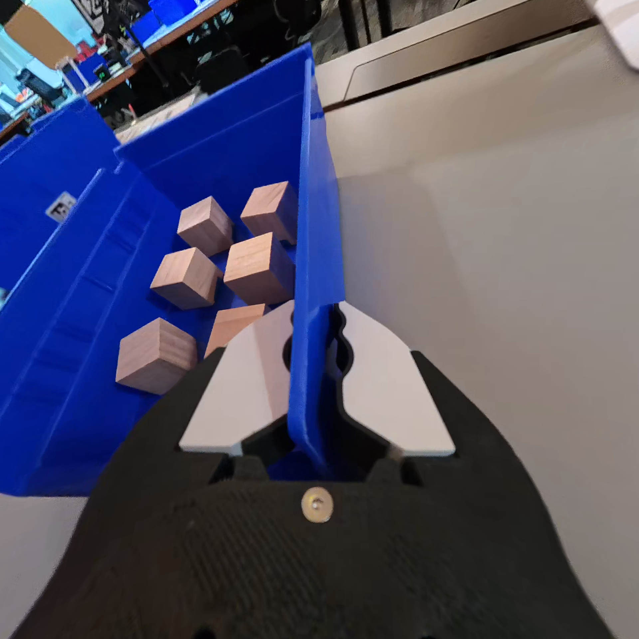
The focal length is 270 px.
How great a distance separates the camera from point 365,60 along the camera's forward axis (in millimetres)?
403

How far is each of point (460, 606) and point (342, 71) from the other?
56.8 centimetres

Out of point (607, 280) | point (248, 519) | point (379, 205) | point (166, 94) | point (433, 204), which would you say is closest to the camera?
point (248, 519)

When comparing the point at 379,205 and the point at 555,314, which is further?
the point at 379,205

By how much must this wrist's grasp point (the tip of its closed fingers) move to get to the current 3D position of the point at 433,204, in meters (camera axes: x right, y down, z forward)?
(0.093, -0.086, 0.072)

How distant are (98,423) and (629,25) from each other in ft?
1.738

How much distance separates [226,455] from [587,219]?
0.234 metres

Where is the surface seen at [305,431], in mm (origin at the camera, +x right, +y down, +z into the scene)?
(-4, 30, 71)

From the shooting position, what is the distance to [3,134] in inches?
102.60

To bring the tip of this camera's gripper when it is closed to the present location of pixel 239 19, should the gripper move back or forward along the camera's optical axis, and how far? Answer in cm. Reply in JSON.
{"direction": "forward", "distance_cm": 115.5}

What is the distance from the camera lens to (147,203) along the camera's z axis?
0.271m

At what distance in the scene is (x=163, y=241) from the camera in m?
0.275

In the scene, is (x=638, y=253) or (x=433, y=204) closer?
(x=638, y=253)

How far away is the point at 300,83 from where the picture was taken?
0.215m

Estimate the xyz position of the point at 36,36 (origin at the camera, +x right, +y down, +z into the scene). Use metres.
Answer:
(-1.608, -1.610, 1.525)

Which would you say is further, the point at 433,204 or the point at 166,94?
the point at 166,94

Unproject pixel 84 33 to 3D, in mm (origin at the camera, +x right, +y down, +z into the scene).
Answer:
(-3478, -4231, 3961)

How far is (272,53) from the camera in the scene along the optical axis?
145.7cm

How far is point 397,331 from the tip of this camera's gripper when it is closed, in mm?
62

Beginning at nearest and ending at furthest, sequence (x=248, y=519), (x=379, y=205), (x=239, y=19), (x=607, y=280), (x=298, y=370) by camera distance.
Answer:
(x=248, y=519)
(x=298, y=370)
(x=607, y=280)
(x=379, y=205)
(x=239, y=19)

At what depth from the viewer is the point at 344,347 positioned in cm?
10.0

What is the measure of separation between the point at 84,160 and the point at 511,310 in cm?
54.6

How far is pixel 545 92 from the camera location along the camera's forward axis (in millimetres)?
234

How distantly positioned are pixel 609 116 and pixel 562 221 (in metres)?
0.107

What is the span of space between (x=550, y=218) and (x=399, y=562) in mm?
219

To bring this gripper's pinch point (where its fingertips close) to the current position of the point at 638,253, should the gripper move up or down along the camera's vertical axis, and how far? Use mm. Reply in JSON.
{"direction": "up", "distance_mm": 29}

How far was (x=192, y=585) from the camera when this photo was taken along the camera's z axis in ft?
0.134
